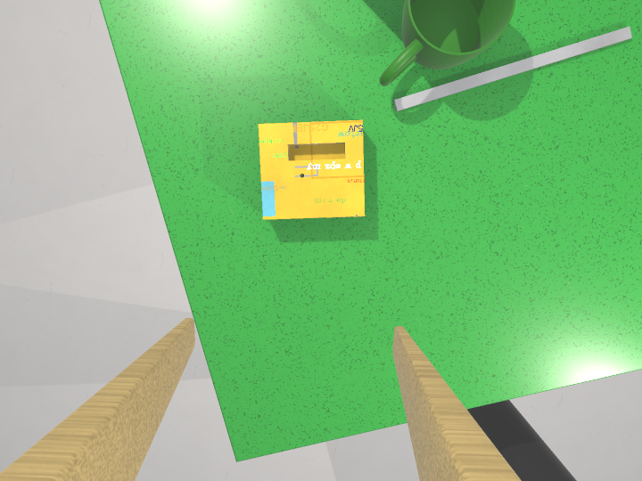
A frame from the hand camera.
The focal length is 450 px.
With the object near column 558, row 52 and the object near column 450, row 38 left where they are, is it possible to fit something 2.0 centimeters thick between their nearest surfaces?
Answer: Nope
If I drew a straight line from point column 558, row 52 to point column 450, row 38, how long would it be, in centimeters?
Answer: 10.4 centimeters
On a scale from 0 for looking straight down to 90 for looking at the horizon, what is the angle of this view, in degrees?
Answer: 7°
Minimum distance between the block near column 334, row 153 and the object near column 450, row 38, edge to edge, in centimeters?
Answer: 3.4 centimeters
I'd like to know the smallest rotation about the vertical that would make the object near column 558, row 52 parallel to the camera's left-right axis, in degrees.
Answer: 17°
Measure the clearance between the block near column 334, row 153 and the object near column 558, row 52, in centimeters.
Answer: 3.8 centimeters
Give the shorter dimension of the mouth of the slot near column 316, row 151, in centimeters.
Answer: 1.5 centimeters
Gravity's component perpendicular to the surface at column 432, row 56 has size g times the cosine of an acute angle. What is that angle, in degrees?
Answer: 87°
